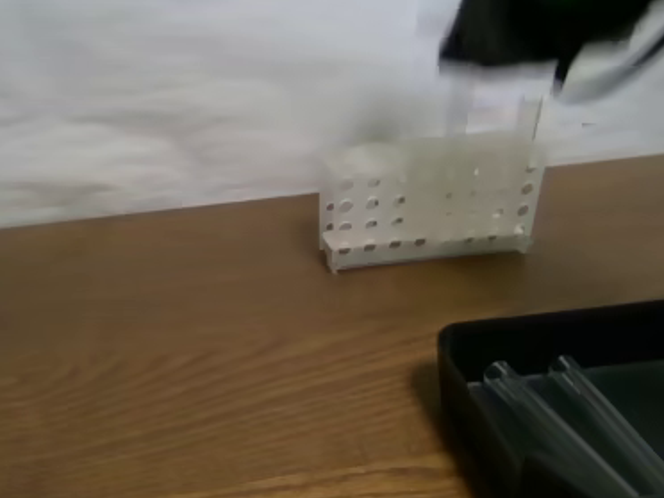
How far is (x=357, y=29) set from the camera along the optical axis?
0.594 m

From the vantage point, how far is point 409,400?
14.41 inches

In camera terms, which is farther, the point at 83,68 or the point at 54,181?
the point at 54,181

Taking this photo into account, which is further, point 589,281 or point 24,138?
point 24,138

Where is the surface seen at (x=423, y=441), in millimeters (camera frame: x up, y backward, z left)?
(-109, -336, -51)

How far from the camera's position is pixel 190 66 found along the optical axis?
0.560 m

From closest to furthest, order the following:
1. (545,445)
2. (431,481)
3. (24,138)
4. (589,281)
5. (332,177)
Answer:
(431,481) < (545,445) < (332,177) < (589,281) < (24,138)

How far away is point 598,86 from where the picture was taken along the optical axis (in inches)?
27.89

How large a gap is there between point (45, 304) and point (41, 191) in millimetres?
182

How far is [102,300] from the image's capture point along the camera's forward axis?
45.0 centimetres

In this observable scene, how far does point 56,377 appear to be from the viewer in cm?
36.4

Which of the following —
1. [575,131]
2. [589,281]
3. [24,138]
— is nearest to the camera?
[589,281]

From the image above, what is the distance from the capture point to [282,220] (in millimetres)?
596

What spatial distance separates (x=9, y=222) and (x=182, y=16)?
0.920ft

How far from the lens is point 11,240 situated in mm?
541

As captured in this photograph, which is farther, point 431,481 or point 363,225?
point 363,225

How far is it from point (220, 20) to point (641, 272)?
0.429m

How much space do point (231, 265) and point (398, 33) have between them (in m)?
0.295

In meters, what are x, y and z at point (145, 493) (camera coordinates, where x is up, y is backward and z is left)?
(-0.130, -0.289, 0.098)

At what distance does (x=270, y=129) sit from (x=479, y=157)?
0.224 metres

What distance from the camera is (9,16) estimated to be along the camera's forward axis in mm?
489

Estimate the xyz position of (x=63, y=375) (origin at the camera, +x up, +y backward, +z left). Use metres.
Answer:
(-0.086, -0.366, 0.182)

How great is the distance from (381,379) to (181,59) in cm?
36.5
